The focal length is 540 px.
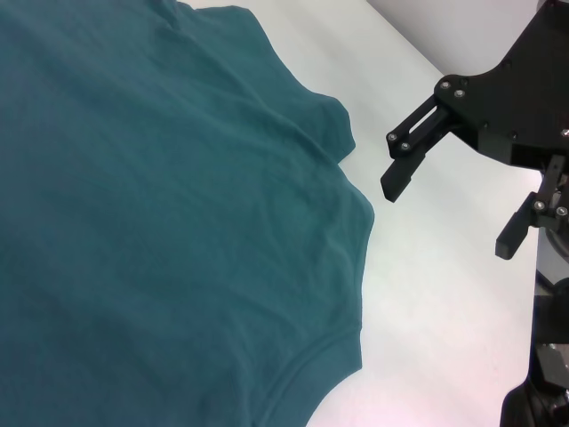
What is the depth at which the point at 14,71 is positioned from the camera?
33.0cm

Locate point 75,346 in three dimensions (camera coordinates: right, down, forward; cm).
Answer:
(-9.7, 6.2, 26.1)

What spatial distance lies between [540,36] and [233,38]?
280 mm

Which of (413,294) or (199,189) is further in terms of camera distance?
(413,294)

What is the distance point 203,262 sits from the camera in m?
0.330

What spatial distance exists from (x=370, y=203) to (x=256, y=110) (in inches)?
4.75

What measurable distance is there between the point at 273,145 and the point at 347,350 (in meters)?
0.166

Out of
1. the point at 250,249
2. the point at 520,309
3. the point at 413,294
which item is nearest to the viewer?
the point at 250,249

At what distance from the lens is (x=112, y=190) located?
0.322 meters

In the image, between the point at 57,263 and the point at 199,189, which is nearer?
the point at 57,263

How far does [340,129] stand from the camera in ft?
1.597

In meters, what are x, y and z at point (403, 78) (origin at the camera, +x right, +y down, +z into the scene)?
(0.147, -0.164, 0.645)

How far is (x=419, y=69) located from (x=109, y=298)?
53.3 centimetres

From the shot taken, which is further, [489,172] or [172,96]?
[489,172]

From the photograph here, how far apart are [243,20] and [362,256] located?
241 mm

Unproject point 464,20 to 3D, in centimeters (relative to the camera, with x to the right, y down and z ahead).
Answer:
(23.4, -24.8, 68.8)

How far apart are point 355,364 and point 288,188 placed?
136 mm

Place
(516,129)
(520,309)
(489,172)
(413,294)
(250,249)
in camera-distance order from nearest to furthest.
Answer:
(516,129) < (250,249) < (413,294) < (520,309) < (489,172)

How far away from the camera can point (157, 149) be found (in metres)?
0.361

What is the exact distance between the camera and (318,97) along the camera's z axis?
1.609 feet

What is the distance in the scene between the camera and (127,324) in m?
0.281

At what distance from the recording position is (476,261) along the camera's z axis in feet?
1.670

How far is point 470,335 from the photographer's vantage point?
440 millimetres
